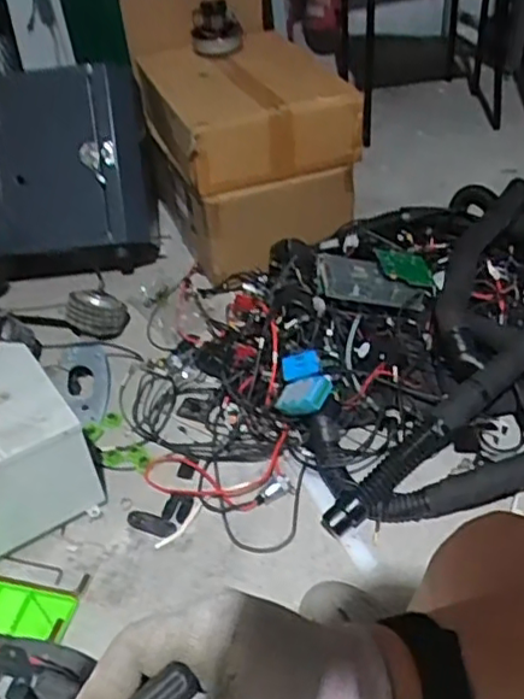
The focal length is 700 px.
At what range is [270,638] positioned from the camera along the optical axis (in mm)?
308

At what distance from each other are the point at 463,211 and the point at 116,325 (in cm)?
76.4

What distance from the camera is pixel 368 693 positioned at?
1.026ft

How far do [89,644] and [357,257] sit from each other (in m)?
0.869

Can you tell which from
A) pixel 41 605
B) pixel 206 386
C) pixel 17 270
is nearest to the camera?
pixel 41 605

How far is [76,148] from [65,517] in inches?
30.75

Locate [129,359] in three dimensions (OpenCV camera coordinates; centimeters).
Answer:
(-26.7, 2.1, 141.7)

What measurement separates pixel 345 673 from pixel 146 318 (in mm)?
1256

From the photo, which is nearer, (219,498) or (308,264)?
(219,498)

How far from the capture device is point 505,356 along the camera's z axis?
1.229 meters

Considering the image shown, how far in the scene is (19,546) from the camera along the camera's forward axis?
1118 mm

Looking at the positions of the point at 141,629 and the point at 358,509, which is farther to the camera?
the point at 358,509

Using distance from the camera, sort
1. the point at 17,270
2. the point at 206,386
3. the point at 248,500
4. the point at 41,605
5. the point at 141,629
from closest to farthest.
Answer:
1. the point at 141,629
2. the point at 41,605
3. the point at 248,500
4. the point at 206,386
5. the point at 17,270

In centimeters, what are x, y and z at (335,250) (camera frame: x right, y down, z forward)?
(15.0, -20.2, 144.4)

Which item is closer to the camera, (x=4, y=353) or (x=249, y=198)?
(x=4, y=353)

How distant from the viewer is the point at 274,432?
1.244 meters

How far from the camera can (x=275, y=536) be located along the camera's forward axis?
1109mm

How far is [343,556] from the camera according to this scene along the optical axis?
1069 millimetres

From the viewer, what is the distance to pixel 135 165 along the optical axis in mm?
1608

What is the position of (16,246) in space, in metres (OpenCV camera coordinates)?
(-0.543, -0.227, 1.561)

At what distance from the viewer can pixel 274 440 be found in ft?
4.046

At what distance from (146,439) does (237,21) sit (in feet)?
3.219

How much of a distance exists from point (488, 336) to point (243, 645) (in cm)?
107.3
